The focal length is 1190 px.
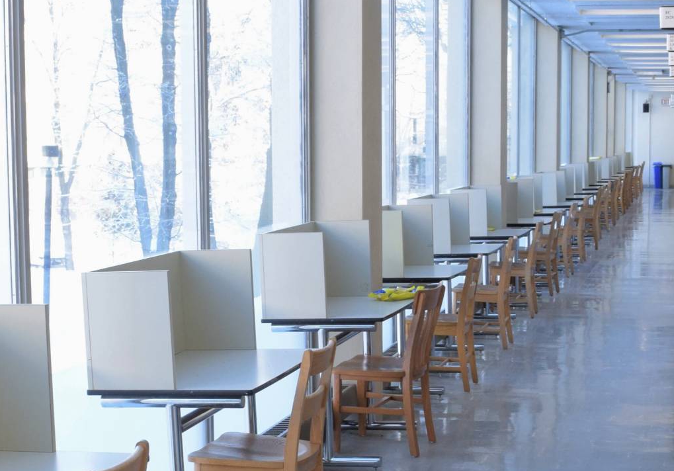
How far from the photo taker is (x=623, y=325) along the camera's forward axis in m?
9.46

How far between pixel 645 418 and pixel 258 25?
9.79ft

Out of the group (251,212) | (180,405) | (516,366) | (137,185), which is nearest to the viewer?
(180,405)

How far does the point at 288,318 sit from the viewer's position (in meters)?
5.73

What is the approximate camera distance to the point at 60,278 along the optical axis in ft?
14.1

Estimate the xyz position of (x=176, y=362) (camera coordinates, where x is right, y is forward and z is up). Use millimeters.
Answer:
(-617, 4757, -499)

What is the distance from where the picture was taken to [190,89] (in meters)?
5.44

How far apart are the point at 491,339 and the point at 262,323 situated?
3.61 metres

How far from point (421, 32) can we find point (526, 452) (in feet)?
15.5

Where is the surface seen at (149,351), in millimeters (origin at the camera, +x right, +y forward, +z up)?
(-648, 4285, -409)

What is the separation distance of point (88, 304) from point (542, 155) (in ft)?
42.3

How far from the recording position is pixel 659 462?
557cm

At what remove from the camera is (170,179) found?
5.26 m

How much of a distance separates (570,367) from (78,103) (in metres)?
4.44

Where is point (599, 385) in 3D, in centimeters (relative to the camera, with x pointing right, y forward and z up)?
(163, 726, -94)

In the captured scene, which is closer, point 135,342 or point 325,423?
point 135,342

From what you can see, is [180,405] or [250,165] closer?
[180,405]

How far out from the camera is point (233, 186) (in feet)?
19.7

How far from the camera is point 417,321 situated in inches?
230

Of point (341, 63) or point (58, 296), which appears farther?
point (341, 63)

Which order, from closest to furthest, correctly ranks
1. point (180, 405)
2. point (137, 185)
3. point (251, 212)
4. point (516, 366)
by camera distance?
point (180, 405), point (137, 185), point (251, 212), point (516, 366)

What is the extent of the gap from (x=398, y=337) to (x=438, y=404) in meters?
1.63

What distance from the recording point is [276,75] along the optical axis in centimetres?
680
